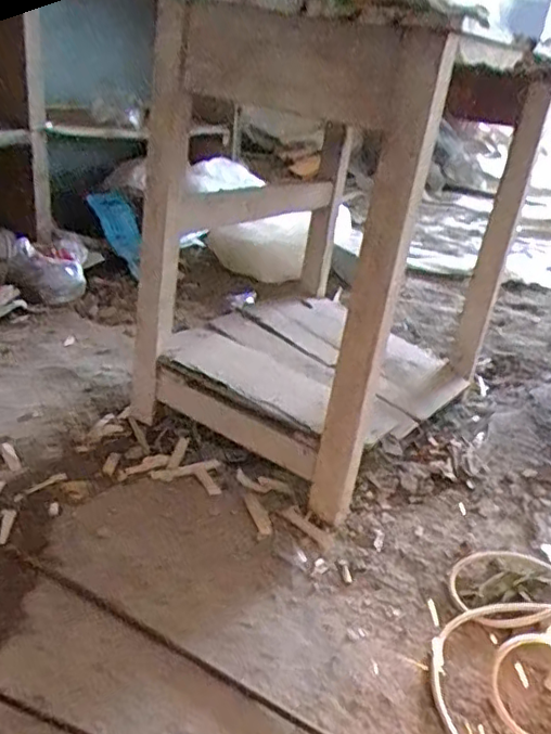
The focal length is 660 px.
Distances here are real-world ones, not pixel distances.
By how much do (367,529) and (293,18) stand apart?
741 millimetres

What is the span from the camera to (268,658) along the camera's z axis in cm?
79.6

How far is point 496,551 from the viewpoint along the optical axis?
39.59 inches

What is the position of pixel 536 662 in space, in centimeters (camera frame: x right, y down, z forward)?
(32.5, 36.9, 82.0)

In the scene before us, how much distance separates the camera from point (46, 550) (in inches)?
36.43

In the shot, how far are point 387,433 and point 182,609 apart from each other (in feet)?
1.45

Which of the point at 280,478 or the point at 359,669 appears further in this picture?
the point at 280,478

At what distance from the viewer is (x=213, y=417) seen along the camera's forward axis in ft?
3.79

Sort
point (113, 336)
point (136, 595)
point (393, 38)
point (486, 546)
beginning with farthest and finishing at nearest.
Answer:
point (113, 336), point (486, 546), point (136, 595), point (393, 38)

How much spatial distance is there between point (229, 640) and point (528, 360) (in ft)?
3.81

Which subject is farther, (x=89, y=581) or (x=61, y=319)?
(x=61, y=319)

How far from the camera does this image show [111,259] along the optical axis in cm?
179.5

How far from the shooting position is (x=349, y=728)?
73.0 centimetres

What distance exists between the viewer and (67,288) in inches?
68.22

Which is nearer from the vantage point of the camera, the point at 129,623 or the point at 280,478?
the point at 129,623

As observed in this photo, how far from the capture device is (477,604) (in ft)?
2.97

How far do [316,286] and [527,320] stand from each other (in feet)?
2.42

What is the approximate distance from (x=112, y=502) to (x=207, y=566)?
0.20m

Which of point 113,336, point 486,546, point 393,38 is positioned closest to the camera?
point 393,38

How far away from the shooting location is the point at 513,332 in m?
1.88

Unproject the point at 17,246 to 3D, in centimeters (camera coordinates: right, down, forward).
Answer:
(-63.8, -29.8, 162.8)

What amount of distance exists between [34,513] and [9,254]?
0.95 m

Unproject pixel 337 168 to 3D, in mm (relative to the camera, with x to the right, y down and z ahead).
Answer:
(133, -425, 1401)
